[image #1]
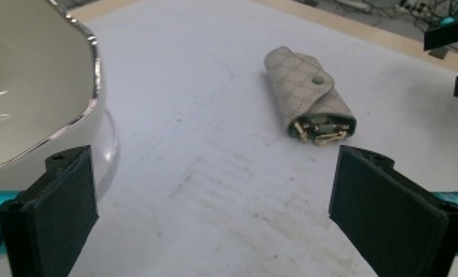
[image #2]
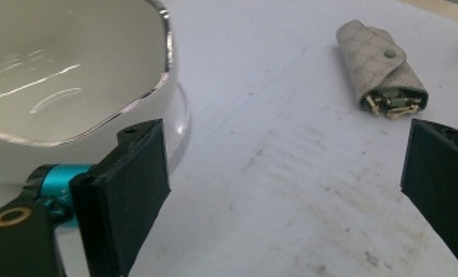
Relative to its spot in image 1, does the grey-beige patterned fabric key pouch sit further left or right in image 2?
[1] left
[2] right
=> 2
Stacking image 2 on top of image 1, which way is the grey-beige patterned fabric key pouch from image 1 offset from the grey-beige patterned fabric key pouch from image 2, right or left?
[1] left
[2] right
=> 1
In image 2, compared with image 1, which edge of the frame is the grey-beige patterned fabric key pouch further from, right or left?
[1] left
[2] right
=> 1
